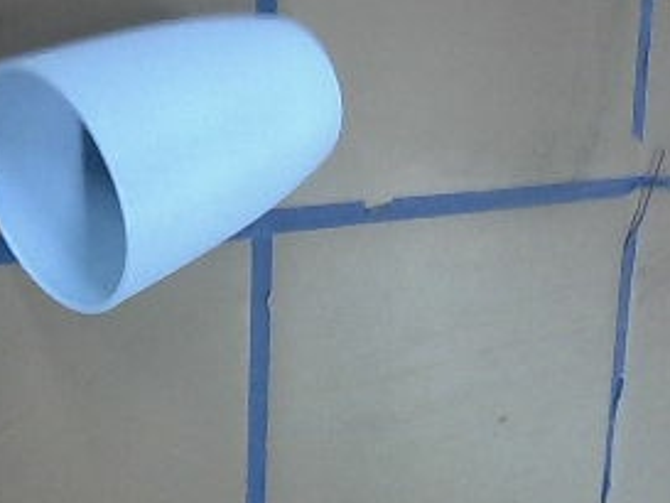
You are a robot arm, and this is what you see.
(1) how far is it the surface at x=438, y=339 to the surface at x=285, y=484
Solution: ~10 cm
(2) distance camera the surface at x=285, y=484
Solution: ~46 cm
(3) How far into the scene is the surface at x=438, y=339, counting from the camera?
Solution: ~52 cm
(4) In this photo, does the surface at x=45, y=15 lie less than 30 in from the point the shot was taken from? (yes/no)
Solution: yes
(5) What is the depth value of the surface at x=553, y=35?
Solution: ~55 cm
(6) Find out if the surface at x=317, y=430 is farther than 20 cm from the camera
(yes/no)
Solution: yes
